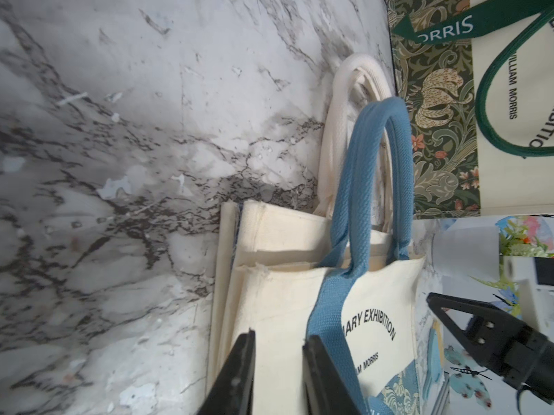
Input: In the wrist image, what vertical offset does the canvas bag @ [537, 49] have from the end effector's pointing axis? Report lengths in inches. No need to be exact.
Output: 5 inches up
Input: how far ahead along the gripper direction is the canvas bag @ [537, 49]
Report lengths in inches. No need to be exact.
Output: 10 inches
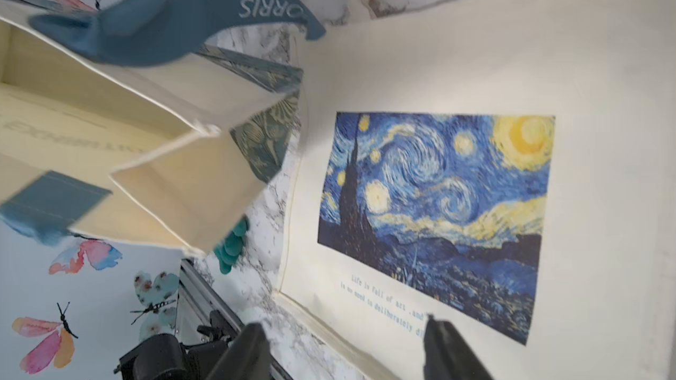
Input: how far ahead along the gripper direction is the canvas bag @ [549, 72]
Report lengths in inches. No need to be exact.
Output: 7 inches
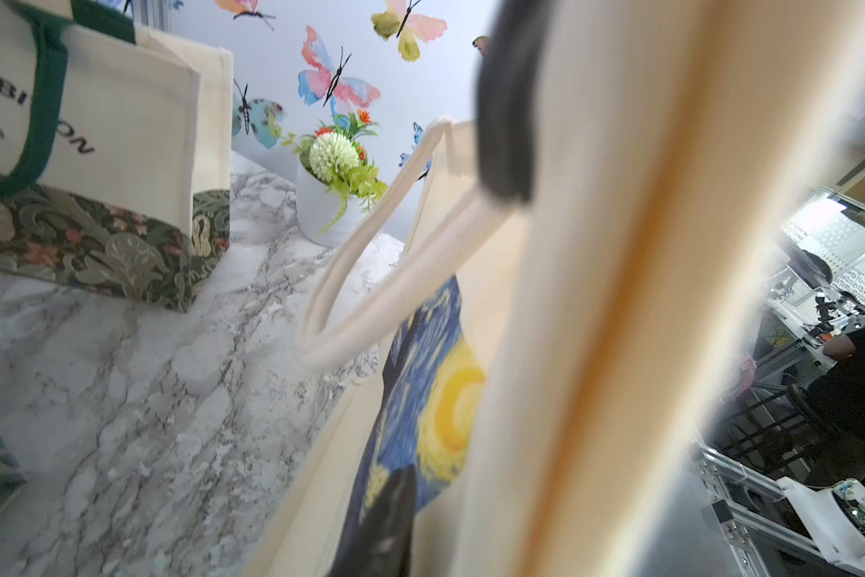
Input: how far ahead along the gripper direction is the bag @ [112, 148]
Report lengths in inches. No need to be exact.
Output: 9 inches
